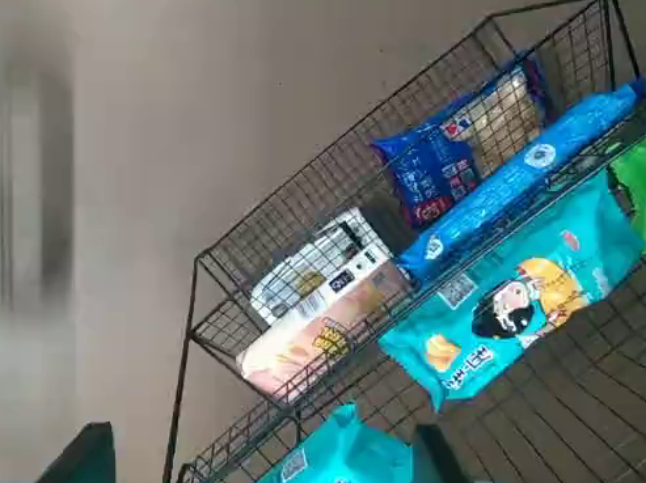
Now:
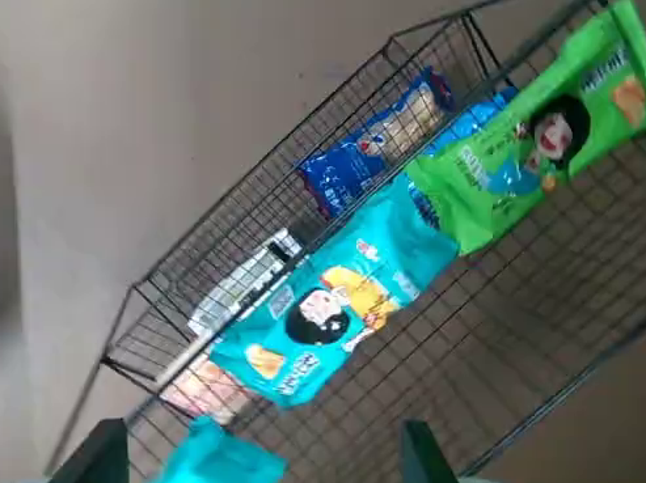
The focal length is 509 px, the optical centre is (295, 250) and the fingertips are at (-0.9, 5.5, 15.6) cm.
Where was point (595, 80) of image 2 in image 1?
out of view
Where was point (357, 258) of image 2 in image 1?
[560, 250]
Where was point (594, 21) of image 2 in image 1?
out of view
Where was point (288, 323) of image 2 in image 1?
[475, 313]
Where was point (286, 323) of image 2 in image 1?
[473, 314]
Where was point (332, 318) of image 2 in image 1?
[517, 312]
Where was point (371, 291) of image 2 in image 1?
[567, 286]
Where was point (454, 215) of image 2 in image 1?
out of view
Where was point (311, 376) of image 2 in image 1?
[480, 371]
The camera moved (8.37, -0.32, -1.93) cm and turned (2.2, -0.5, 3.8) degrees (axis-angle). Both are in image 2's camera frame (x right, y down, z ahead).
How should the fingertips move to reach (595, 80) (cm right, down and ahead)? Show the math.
Same point in image 1: out of view, so can't triangulate
Estimated depth ≈ 21.5 cm
Right of the camera ≈ 12.8 cm
Down from the camera ≈ -7.3 cm
Offset = (right, down, depth) - fingertips = (12.8, -7.3, 21.5) - (-0.9, 5.5, 15.6) = (13.7, -12.8, 5.9) cm
Would closing now pinch that exact spot? no
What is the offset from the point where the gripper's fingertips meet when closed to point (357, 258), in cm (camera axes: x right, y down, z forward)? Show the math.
Same point in image 1: (560, 250)
Lens distortion: small
Corrected for the turn = (560, 250) rotated by (-2.2, 0.5, -3.8) degrees = (566, 252)
Disparity in x = 566 - 357 = 209 px
Pixels from centre = 566 - 295 = 271 px
Depth = (focal length * move right - pixels from centre * move ahead) / disparity = (509 * 8.37 - 271 * (-1.93)) / 209 = (4260.33 - (-523.03)) / 209 = 4783.36 / 209 = 22.9 cm
Right of the camera = (x - centre x) * depth / focal length = (357 - 295) * 22.9 / 509 = 2.8 cm
Down from the camera = (y - centre y) * depth / focal length = (258 - 250) * 22.9 / 509 = 0.4 cm
Offset = (right, down, depth) - fingertips = (2.8, 0.4, 22.9) - (-0.9, 5.5, 15.6) = (3.7, -5.1, 7.3) cm
Would closing now pinch that exact spot? no
